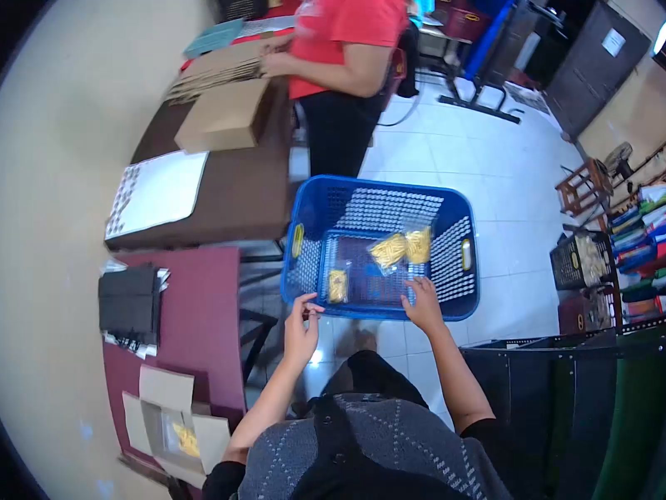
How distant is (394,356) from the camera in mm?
1275

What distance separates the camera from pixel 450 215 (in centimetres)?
84.3

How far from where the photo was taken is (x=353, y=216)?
0.99 meters

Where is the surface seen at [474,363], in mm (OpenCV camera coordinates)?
(651, 532, 970)

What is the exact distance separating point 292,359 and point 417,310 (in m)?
0.29

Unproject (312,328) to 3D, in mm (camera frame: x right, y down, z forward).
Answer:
(-39, 146, 463)

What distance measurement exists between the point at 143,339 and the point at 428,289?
33.56 inches

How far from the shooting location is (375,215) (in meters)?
0.96

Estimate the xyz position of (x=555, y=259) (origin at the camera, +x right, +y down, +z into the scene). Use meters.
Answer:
(1.687, 0.066, 1.394)

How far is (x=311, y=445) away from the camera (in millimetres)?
237

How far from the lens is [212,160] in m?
0.78

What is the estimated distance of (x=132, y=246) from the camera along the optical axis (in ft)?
2.22

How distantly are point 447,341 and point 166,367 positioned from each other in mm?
796

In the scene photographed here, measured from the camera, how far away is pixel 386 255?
0.96 m

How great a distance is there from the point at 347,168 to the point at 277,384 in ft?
3.12

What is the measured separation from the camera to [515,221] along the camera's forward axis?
1.68 metres
